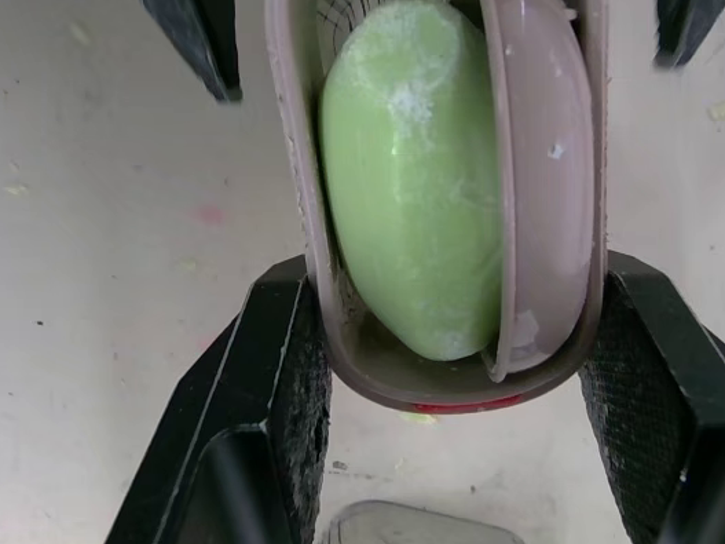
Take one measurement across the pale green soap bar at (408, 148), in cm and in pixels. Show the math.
Physical size ≈ 4.5 cm
Edges: (397, 2), (424, 355)
Apparent size = √((424 - 397)² + (355 - 2)²) = 354 px
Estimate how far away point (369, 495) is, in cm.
15.8
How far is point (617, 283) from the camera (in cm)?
7.3
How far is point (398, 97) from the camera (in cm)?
6.2
